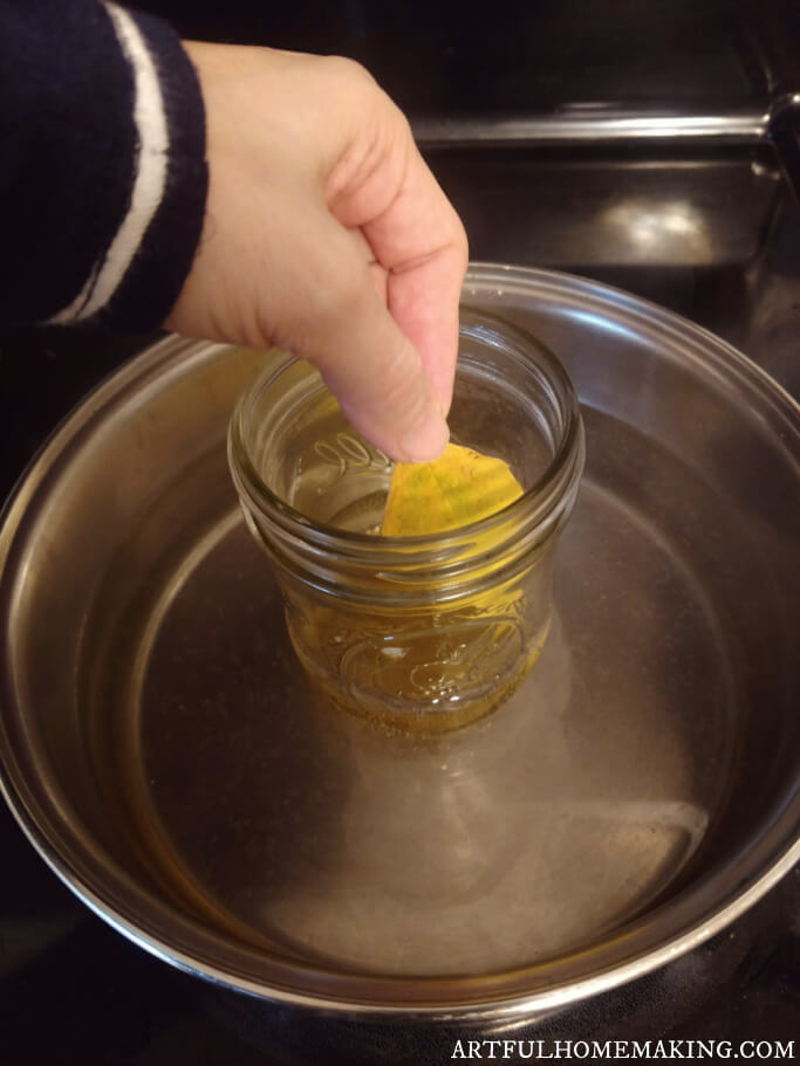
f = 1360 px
**Camera distance of the jar rim @ <443, 538>? Spell it out.**
Twenty-eight centimetres

**Looking at this photo, what's the depth of the yellow leaf @ <446, 493>? Spell it out.**
Thirty-three centimetres

**how far is the jar rim @ <443, 538> from the point at <744, 279> in real life
Spell it out.**
Eighteen centimetres

**Which is the more distant of the point at <719, 8> and the point at <31, 592>?**
The point at <719, 8>

**Estimate depth: the point at <22, 798>. Spell it out.**
Twenty-nine centimetres

**I'd like to know the distance between the yellow leaf @ <446, 493> and the point at <22, 798>. Spell it out.**
Twelve centimetres

**In this picture, how far from the camera is the point at <744, 279>? Spell it out.**
Forty-one centimetres

